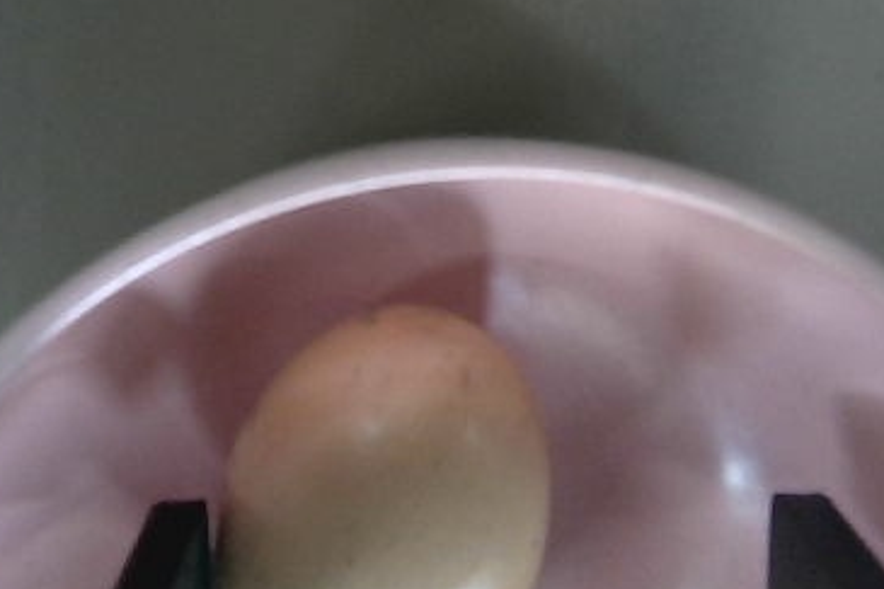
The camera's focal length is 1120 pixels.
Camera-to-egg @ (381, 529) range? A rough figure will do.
About 133 millimeters.
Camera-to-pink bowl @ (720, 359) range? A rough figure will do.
About 160 millimeters.
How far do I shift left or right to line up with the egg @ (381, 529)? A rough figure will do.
Left 14 millimeters.
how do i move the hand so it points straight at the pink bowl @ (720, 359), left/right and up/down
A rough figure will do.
Right 34 millimeters / up 26 millimeters.
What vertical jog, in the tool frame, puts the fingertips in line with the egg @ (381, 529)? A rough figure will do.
Up 14 millimeters.
